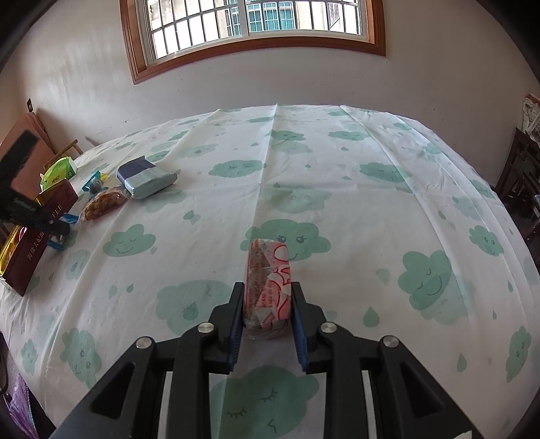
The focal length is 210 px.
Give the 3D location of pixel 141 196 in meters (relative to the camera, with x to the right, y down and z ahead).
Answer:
(-0.149, -0.044, 0.214)

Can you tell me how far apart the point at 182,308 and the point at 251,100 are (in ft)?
3.901

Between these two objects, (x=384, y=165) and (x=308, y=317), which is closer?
(x=308, y=317)

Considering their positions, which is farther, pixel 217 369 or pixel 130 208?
pixel 130 208

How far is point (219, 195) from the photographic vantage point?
21.0 cm

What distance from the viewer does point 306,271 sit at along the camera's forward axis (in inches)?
5.50

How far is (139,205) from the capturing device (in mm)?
218

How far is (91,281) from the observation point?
0.146 meters

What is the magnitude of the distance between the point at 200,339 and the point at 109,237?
192 millimetres

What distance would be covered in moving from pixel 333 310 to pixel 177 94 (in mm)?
1384

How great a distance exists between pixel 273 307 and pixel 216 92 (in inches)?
49.68

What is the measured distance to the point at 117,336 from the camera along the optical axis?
0.111 m

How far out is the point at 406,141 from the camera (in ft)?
0.941

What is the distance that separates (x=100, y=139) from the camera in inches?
47.56

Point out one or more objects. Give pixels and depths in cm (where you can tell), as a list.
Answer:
- barred window [253,24]
- pink-and-white packet [268,283]: 10.1 cm
- tablecloth [337,188]: 20.0 cm

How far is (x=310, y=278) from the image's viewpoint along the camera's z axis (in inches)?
5.33

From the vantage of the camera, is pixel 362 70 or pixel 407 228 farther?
pixel 362 70

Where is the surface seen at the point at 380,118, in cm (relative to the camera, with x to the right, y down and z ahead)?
(27.2, -27.4, 38.3)
